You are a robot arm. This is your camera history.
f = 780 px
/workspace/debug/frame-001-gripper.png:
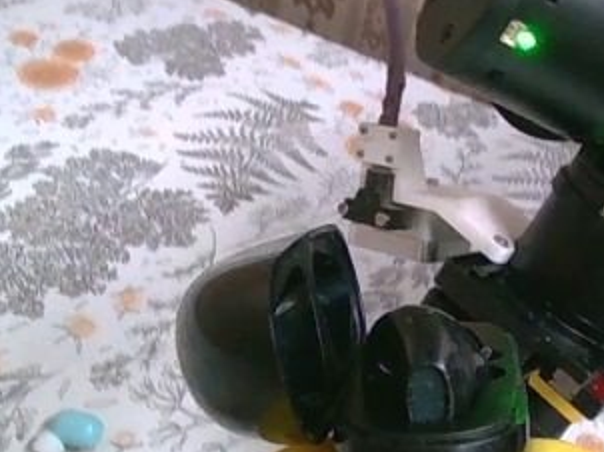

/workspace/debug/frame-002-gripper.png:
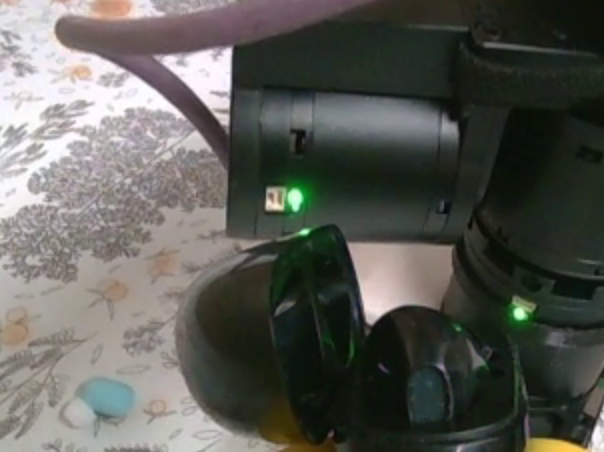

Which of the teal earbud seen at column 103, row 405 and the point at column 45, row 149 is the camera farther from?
The point at column 45, row 149 is further.
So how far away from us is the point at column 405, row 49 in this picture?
Estimated at 166 millimeters.
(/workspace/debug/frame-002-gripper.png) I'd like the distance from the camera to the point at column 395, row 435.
Somewhere near 72 millimeters.
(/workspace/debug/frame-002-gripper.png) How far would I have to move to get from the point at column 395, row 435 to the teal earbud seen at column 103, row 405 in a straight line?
Roughly 284 millimeters in a straight line.
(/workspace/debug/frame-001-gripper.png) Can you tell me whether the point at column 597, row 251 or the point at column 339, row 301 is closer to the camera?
The point at column 339, row 301.
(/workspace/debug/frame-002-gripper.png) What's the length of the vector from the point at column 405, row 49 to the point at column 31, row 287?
Somewhere around 282 millimeters.
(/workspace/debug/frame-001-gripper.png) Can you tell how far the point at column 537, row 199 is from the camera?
About 556 millimeters.
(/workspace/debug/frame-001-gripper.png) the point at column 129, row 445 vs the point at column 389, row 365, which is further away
The point at column 129, row 445 is the farther one.
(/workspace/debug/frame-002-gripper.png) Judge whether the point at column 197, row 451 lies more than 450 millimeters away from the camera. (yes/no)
no
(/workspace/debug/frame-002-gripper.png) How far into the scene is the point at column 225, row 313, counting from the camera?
Around 79 millimeters.
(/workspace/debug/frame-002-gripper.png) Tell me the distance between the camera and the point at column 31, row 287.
Close to 395 millimeters.
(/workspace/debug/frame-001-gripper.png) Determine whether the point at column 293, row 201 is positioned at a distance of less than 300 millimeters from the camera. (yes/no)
no
